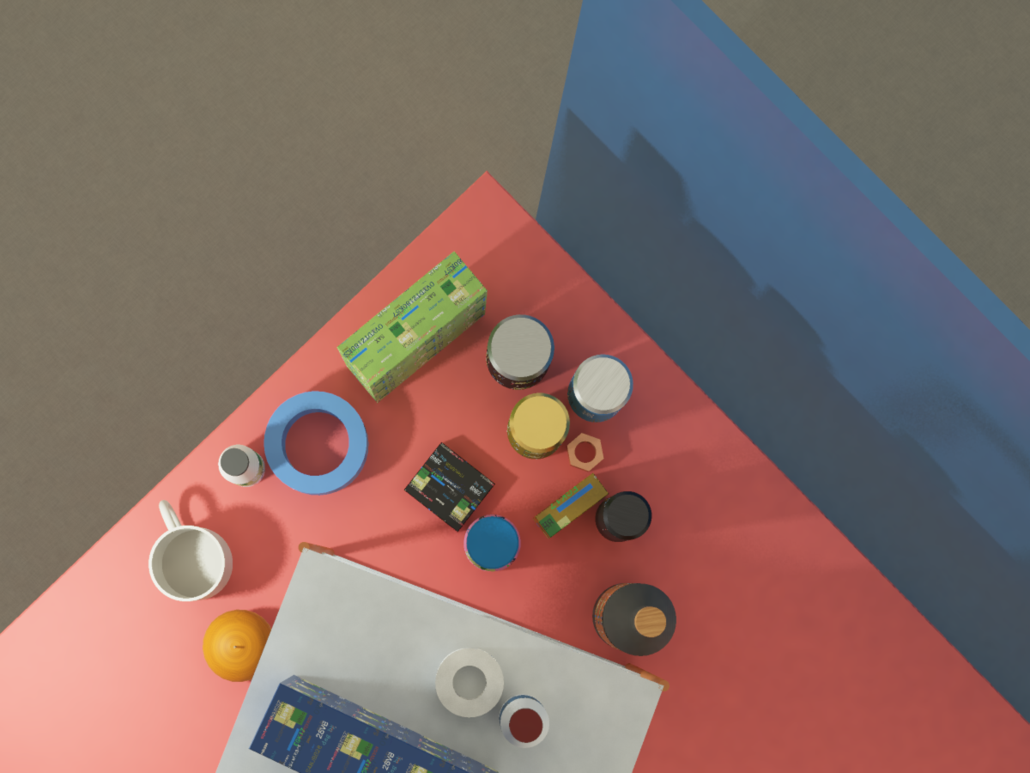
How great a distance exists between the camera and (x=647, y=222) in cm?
252.4

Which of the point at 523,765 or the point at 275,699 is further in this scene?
the point at 523,765

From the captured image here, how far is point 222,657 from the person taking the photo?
7.079ft

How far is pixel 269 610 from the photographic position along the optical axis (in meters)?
2.23

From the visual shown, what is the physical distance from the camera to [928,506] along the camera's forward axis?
249.3 cm

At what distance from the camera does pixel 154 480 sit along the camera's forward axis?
3.17 metres

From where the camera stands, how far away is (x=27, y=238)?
10.518ft

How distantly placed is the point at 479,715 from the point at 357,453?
0.45m

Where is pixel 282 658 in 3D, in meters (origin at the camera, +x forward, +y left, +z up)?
(1.856, 0.220, -0.257)

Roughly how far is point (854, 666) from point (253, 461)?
0.72 meters

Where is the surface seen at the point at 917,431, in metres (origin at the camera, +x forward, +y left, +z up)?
(2.240, -0.460, -0.052)

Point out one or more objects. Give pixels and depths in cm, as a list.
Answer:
- nut (593, 443): 224.4 cm

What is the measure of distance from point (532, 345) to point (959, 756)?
681 mm

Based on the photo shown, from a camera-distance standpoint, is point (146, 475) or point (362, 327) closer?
point (362, 327)

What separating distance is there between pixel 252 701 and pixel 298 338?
1407mm

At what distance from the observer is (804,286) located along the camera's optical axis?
7.023ft

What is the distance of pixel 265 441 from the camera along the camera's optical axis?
2205 mm

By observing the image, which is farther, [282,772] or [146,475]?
[146,475]
